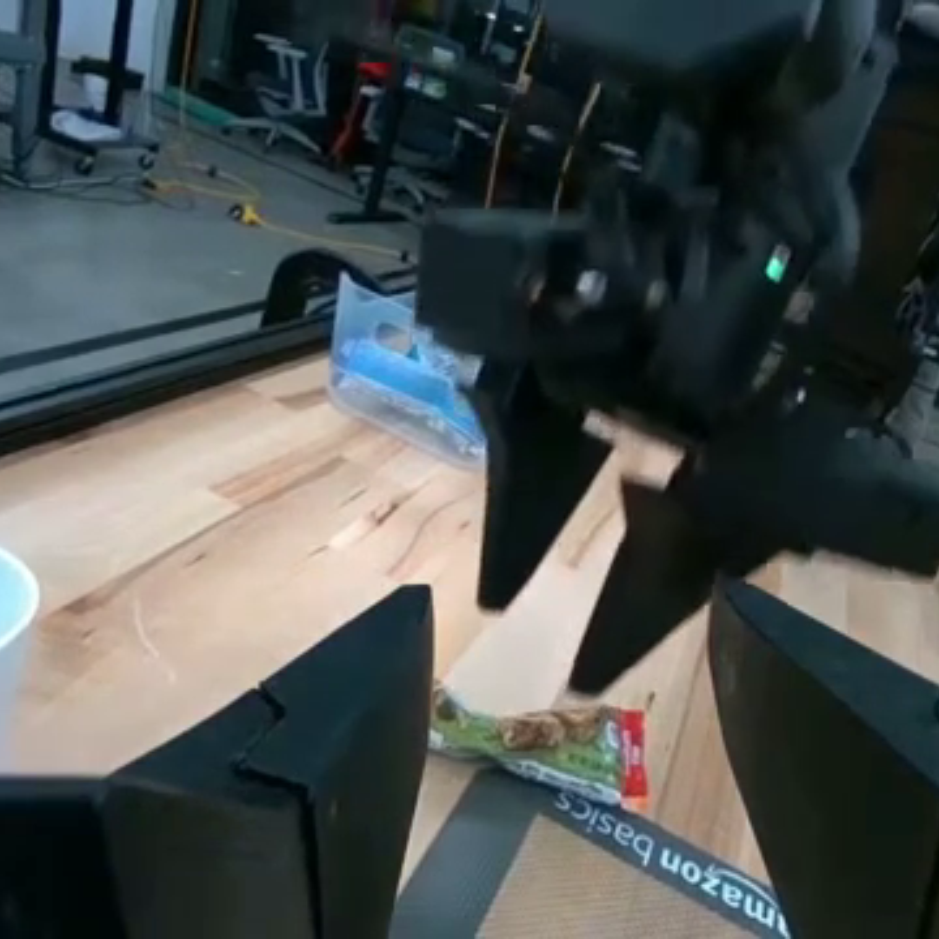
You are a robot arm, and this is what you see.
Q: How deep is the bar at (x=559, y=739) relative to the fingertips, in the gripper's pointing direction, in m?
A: 0.163 meters
